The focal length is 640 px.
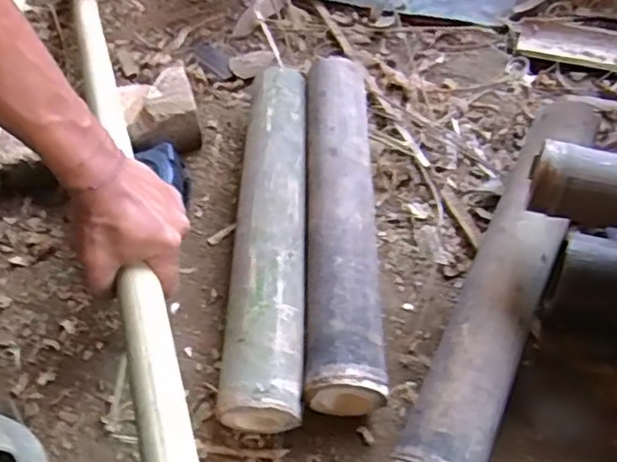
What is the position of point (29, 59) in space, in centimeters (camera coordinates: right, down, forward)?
(-17.8, -11.0, 40.9)

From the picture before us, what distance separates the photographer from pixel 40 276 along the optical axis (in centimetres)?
57.2

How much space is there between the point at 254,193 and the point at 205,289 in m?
0.09

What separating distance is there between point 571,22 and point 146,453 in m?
0.61

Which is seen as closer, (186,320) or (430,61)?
(186,320)

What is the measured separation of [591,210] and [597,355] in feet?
0.39

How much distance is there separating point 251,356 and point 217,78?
362mm

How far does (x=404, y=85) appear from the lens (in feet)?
2.19

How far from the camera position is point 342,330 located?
18.05 inches

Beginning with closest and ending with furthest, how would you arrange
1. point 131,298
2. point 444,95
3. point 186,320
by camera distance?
1. point 131,298
2. point 186,320
3. point 444,95

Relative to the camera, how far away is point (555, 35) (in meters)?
0.68

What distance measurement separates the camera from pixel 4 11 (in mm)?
389

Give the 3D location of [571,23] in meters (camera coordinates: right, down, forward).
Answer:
(0.284, -0.225, 0.691)

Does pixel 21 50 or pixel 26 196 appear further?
pixel 26 196

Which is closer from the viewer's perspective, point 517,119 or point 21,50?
point 21,50

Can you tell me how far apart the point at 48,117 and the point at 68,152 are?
28 millimetres

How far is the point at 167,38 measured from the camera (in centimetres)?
75.4

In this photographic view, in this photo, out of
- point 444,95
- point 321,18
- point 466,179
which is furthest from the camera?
point 321,18

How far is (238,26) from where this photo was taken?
0.75 metres

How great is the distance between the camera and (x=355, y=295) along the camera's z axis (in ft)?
1.57

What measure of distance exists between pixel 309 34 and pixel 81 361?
0.43m

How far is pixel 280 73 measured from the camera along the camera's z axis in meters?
0.63

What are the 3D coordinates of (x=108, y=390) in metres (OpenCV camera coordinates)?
(-0.155, 0.124, 0.496)
